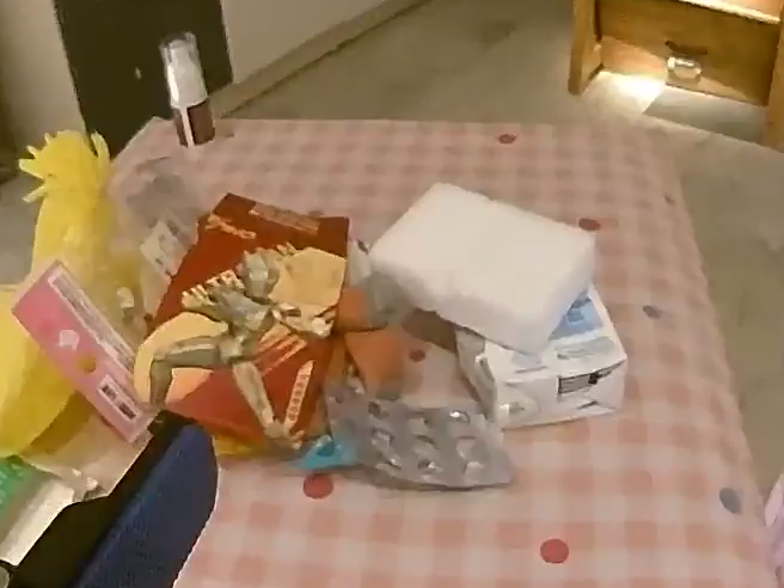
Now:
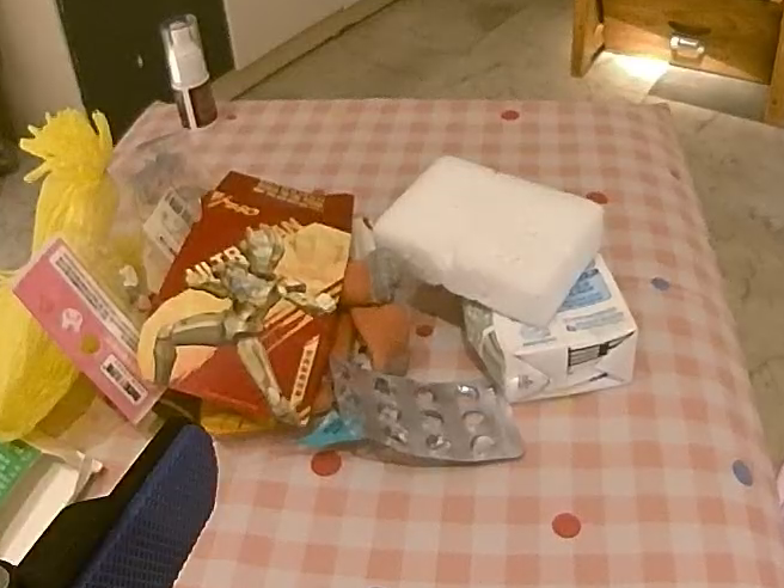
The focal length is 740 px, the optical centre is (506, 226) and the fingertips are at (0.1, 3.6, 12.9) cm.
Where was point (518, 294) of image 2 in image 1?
[510, 321]
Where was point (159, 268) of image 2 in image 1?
[156, 290]
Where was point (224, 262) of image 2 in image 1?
[220, 285]
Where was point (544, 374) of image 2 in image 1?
[535, 401]
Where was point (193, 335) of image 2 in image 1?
[188, 357]
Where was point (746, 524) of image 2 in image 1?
[733, 550]
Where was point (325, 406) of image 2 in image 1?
[319, 430]
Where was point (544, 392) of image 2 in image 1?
[535, 419]
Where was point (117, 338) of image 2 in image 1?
[114, 359]
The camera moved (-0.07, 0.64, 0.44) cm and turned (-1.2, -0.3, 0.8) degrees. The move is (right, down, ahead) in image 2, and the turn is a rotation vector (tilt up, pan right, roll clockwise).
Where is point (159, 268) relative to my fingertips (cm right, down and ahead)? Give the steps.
Same point in image 1: (156, 290)
Lens distortion: too large to triangulate
Depth ≈ 32.5 cm
Right of the camera ≈ -16.6 cm
Down from the camera ≈ 2.0 cm
Offset = (right, down, depth) - fingertips = (-16.6, 2.0, 32.5) - (0.1, 3.6, 12.9) = (-16.7, -1.6, 19.6) cm
Is that point where the fingertips would close? no
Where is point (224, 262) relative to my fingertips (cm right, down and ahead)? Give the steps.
Same point in image 1: (220, 285)
Lens distortion: too large to triangulate
Depth ≈ 34.0 cm
Right of the camera ≈ -13.7 cm
Down from the camera ≈ 1.7 cm
Offset = (right, down, depth) - fingertips = (-13.7, 1.7, 34.0) - (0.1, 3.6, 12.9) = (-13.8, -1.9, 21.1) cm
Is that point where the fingertips would close? no
